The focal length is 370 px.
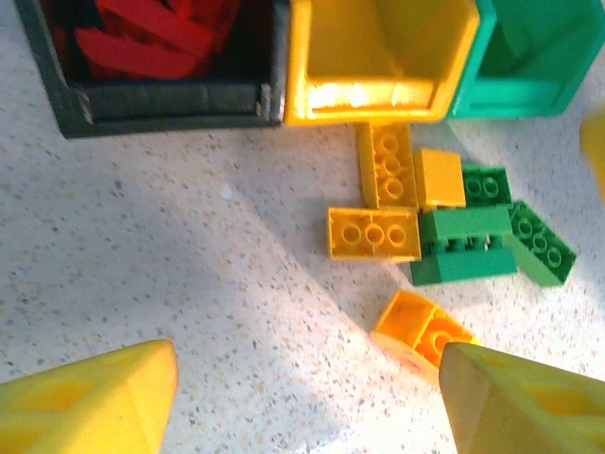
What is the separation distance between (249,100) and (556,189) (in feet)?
0.923

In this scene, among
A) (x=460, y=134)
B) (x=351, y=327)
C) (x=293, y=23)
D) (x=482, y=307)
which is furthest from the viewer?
(x=460, y=134)

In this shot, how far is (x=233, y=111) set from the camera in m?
0.212

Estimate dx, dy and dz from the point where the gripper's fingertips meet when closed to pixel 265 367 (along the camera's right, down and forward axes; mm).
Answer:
(-23, 49, 125)

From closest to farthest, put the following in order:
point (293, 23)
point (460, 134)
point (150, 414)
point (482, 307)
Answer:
point (150, 414) < point (293, 23) < point (482, 307) < point (460, 134)

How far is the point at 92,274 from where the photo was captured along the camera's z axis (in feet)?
0.666

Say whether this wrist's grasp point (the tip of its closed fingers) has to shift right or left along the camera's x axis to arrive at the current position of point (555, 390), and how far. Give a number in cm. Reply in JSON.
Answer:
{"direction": "right", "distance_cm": 4.6}

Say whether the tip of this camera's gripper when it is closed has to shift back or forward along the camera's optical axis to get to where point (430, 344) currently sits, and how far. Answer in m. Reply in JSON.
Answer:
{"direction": "forward", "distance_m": 0.115}

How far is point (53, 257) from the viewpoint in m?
0.199

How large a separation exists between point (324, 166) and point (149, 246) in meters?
0.126

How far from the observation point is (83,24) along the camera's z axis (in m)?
0.217

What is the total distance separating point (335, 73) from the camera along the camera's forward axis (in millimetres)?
275

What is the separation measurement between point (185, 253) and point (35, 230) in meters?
0.081

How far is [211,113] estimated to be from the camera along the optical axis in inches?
8.24

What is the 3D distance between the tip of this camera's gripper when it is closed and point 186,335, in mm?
138

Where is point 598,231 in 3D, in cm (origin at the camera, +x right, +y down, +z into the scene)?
(26.5, 0.4, 32.5)

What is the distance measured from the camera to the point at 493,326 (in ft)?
0.889

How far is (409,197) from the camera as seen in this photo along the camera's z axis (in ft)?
0.821

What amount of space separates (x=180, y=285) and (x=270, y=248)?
0.059 meters

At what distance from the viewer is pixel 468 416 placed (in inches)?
3.08

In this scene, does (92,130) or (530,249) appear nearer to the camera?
(92,130)

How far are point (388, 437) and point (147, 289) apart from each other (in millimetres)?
173

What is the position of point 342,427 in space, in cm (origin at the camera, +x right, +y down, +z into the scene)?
(2.5, 12.2, 22.3)

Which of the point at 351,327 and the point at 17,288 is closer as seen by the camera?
the point at 17,288

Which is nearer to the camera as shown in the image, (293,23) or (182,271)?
(293,23)

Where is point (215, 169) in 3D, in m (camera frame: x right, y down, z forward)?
(-0.056, -0.036, 0.237)

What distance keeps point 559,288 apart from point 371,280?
170 millimetres
